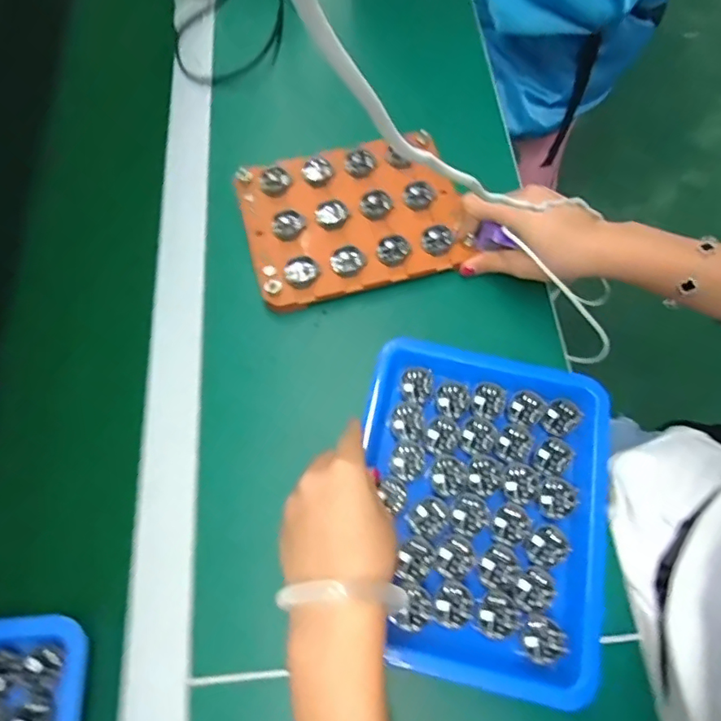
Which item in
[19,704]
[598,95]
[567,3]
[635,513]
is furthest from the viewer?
[598,95]

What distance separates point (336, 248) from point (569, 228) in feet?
0.60

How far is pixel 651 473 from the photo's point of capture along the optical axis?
40.8 cm

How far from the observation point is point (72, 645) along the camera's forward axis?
33.3 cm

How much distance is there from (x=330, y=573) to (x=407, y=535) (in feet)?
0.36

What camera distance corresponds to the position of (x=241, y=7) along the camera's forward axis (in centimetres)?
58.8

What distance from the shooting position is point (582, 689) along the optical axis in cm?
31.2

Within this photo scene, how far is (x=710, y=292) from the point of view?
36.6 cm

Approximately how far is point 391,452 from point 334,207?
0.715 ft

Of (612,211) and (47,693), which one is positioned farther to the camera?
(612,211)

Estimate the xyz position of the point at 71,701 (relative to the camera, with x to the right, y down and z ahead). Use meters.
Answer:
(-0.177, 0.208, 0.323)

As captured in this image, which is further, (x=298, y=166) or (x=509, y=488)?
(x=298, y=166)

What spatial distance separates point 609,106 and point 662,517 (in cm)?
130.4

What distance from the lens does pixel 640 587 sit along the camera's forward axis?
363 mm

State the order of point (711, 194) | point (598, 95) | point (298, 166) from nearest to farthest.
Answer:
point (298, 166)
point (598, 95)
point (711, 194)

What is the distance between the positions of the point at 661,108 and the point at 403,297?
133.6 centimetres

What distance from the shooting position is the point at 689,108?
56.17 inches

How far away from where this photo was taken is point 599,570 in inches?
13.58

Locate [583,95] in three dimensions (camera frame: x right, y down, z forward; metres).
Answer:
(0.352, -0.419, 0.836)

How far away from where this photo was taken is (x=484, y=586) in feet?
1.15

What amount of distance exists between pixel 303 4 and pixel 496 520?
2.045ft

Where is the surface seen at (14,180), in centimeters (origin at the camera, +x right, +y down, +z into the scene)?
(-62.8, -32.7, 95.7)

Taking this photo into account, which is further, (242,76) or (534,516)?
(242,76)
